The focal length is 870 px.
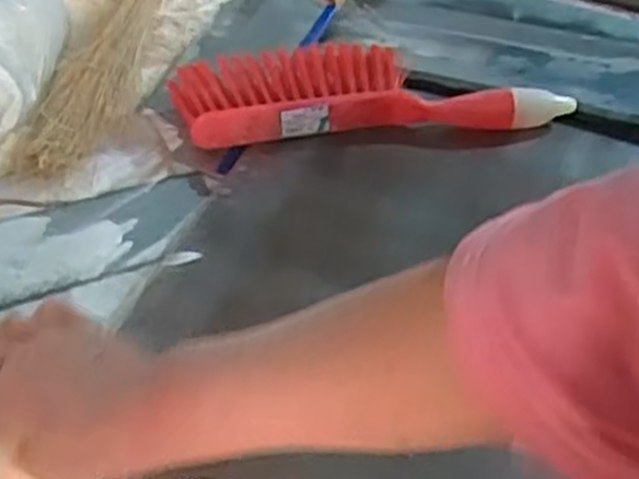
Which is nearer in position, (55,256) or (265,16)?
(55,256)

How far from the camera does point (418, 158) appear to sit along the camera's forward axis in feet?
2.21

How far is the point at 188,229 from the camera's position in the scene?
25.38 inches

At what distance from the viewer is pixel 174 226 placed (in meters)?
0.67

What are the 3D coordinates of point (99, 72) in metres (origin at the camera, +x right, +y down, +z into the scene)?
(-0.175, -0.133, 0.690)

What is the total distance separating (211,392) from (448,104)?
0.37 meters

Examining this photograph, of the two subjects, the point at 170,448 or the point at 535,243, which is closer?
the point at 535,243

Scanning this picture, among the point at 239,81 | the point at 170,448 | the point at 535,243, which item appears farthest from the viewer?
the point at 239,81

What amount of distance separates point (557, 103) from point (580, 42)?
0.358 feet

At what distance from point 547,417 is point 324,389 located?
9.6 cm

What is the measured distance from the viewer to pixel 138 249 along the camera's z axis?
2.153ft

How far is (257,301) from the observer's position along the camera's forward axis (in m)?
0.60

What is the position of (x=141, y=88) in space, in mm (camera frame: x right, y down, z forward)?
(-159, -136, 779)

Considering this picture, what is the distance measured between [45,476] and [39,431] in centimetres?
2.2

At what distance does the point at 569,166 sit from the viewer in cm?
66.3

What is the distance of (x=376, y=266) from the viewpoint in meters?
0.61

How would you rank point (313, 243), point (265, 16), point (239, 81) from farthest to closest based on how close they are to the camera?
point (265, 16) > point (239, 81) > point (313, 243)

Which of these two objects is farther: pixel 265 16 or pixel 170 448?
pixel 265 16

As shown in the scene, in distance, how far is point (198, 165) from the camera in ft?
2.35

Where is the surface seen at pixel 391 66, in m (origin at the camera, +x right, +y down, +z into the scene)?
(0.059, -0.143, 0.724)

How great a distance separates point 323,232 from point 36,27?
30.6cm

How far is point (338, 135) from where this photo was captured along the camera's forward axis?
0.70 m

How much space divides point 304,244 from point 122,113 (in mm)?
205
